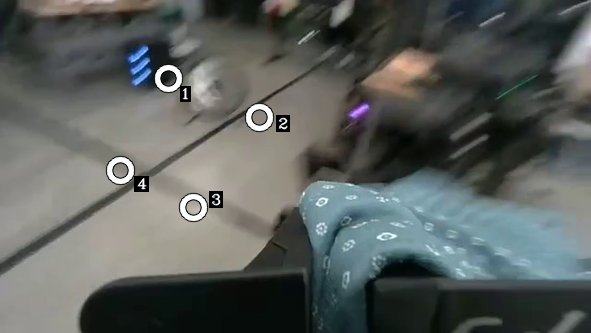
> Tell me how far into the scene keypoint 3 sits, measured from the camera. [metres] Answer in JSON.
{"value_m": 1.99}
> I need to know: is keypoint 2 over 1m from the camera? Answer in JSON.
{"value": true}
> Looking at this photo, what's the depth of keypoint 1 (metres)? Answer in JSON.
{"value_m": 3.35}
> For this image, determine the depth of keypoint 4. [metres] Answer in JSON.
{"value_m": 2.20}
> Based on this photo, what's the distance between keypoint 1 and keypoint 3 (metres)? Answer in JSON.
{"value_m": 2.02}
